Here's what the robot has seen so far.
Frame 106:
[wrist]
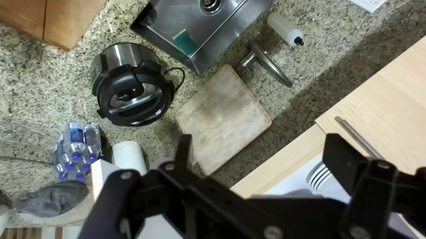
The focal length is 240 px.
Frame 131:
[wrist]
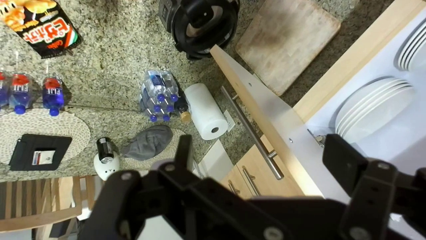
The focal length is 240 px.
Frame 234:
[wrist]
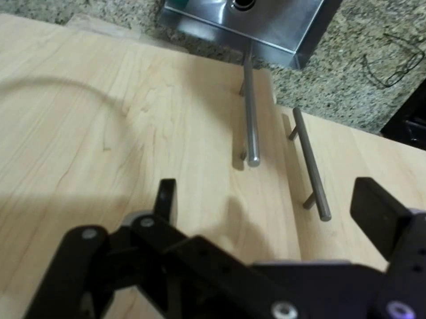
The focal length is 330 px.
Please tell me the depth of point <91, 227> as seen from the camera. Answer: about 108 mm
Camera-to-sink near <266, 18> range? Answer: about 1154 mm
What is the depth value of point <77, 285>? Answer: about 84 mm
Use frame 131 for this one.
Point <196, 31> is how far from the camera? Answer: about 790 mm
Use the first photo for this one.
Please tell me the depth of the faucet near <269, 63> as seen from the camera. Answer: about 782 mm
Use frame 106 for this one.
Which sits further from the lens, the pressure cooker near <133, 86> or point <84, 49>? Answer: point <84, 49>
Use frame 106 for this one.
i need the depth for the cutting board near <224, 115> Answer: about 1056 mm
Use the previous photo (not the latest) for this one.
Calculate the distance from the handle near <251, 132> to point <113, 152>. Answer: about 951 mm
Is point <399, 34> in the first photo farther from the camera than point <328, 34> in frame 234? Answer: no
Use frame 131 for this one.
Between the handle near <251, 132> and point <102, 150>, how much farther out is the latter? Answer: about 731 mm
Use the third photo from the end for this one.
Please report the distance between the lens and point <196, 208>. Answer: about 92 mm
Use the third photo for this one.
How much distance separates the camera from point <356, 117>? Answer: about 1236 mm
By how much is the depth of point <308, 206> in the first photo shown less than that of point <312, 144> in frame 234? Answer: 394 mm
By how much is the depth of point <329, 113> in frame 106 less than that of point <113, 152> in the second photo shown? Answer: 612 mm
